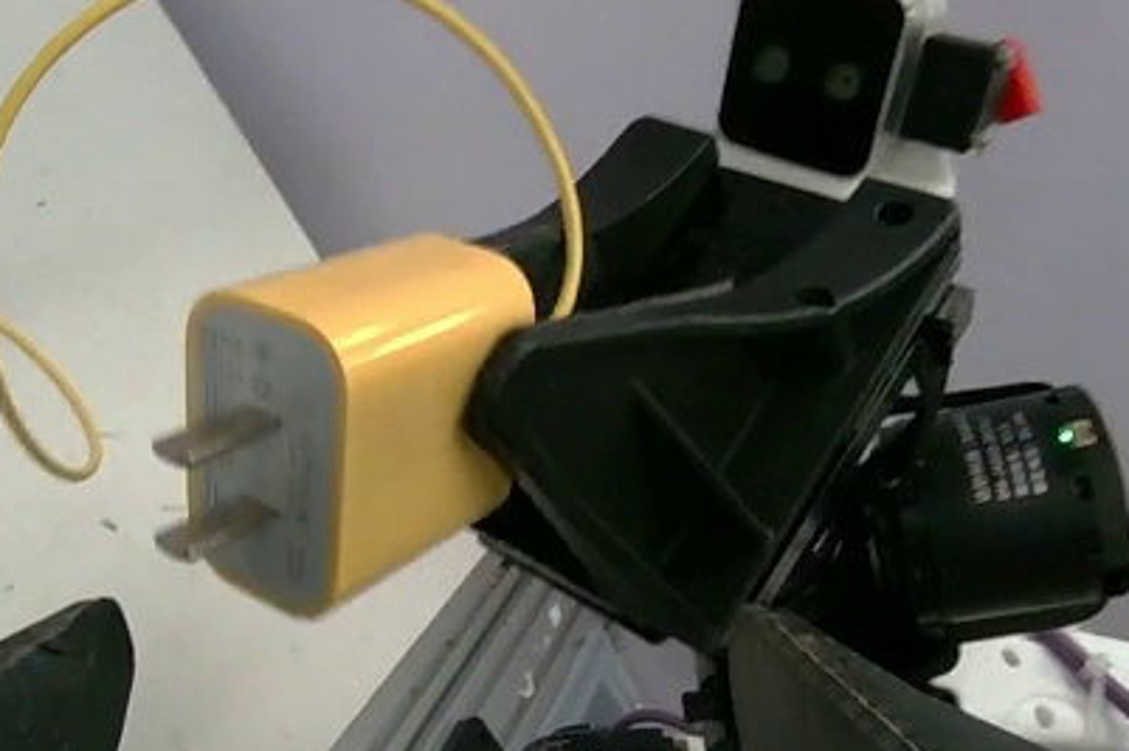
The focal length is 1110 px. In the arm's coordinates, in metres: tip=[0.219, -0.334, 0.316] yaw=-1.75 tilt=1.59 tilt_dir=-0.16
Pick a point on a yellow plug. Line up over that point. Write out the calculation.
Yellow plug: at (344, 417)
Going straight down, the gripper lands: left of the image
Error right in the image ≈ -0.031 m (measured parallel to the ground, though from here the point appears right of the landing spot)
Error up in the image ≈ 0.007 m
Image right, in the arm's axes = (cos(yaw), sin(yaw)) = (cos(-1.75), sin(-1.75)) = (-0.178, -0.984)
Image up, in the arm's axes = (-sin(yaw), cos(yaw)) = (0.984, -0.178)
Move = error right × image right + error up × image up = -0.031 × (-0.178, -0.984) + 0.007 × (0.984, -0.178) = (0.012, 0.029) m
New position = tip + move = (0.219, -0.334) + (0.012, 0.029) = (0.231, -0.305) m
Length of the move = √(0.012² + 0.029²) = 0.031 m
Lined up to begin with (within 0.02 m)? 0.031 ≥ 0.02, so no
